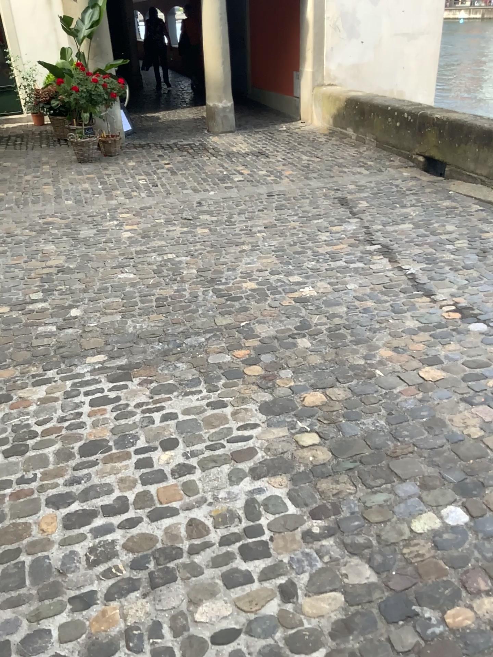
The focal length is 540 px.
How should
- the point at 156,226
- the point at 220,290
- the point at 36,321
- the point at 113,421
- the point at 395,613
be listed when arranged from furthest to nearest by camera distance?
the point at 156,226
the point at 220,290
the point at 36,321
the point at 113,421
the point at 395,613

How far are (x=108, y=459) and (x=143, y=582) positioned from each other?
23.1 inches

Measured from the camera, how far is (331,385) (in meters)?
2.58

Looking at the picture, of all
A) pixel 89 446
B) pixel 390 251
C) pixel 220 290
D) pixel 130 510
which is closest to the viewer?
pixel 130 510

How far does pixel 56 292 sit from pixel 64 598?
7.46ft

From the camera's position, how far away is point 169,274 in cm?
376

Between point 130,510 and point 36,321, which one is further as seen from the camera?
point 36,321

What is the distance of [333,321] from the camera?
3.14 metres

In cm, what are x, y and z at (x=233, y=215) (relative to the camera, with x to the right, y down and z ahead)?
(-11, -95, 489)

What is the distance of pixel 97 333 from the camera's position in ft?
9.98

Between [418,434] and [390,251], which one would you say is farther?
[390,251]

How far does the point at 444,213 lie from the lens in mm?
4969

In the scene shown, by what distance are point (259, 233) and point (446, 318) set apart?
1.84 m

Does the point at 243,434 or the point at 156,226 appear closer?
the point at 243,434

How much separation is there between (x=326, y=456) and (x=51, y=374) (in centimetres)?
141

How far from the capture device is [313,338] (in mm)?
2959

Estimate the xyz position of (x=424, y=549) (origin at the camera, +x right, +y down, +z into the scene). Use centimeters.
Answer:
(57, 73, 175)

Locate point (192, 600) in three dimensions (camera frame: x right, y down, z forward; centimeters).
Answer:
(-16, 83, 161)

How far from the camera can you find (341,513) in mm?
1897

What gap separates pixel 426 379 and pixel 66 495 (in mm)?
1675

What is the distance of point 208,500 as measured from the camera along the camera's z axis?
1.95 meters

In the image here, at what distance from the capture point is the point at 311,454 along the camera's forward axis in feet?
7.10

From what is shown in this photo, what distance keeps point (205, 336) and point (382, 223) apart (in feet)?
7.85
